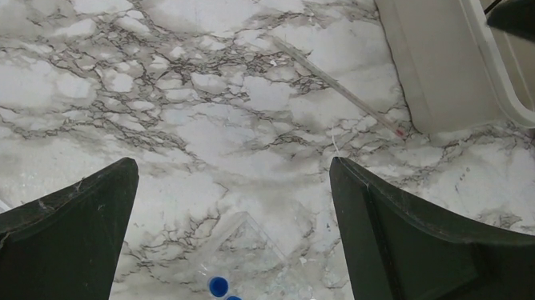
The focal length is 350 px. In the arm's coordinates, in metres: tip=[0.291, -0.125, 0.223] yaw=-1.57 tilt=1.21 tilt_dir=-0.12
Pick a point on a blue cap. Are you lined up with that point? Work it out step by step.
Blue cap: pixel (217, 282)
Spot straight below the gripper: (179, 206)
Offset right in the image ~ 0.021 m
Offset up in the image ~ -0.061 m
Image right, in the arm's axes = (cos(yaw), sin(yaw)) = (cos(-1.57), sin(-1.57)) = (0.001, -1.000)
Image up, in the arm's axes = (-sin(yaw), cos(yaw)) = (1.000, 0.001)
Move = offset right * image right + offset up * image up = 0.021 * (0.001, -1.000) + (-0.061) * (1.000, 0.001) = (-0.061, -0.021) m
New position = tip + move = (0.291, -0.125) + (-0.061, -0.021) = (0.230, -0.146) m
Length of the move = sqrt((-0.061)**2 + (-0.021)**2) = 0.065 m
Lined up (within 0.02 m)? 0.065 >= 0.02, so no
